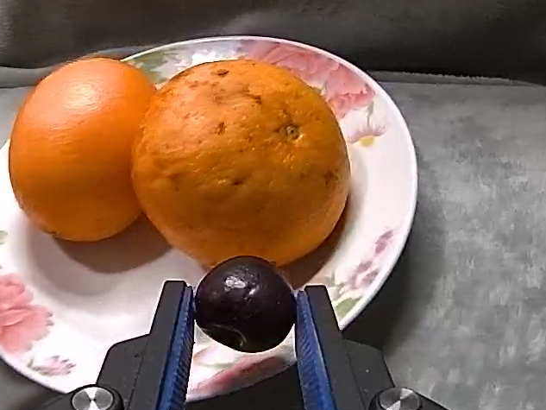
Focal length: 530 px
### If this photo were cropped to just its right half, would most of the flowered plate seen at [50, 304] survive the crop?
No.

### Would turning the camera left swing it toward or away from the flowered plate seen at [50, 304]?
Toward.

